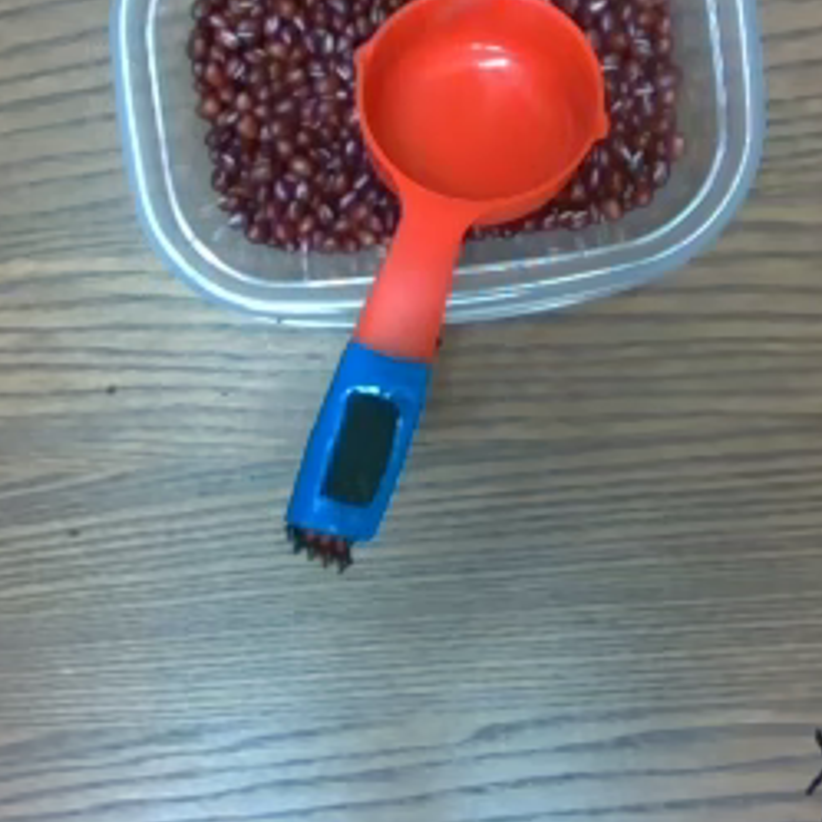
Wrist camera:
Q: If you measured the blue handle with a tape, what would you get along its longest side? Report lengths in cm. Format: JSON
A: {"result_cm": 4.4}
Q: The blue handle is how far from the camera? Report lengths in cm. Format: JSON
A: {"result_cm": 25.5}
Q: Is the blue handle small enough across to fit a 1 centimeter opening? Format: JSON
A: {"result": false}
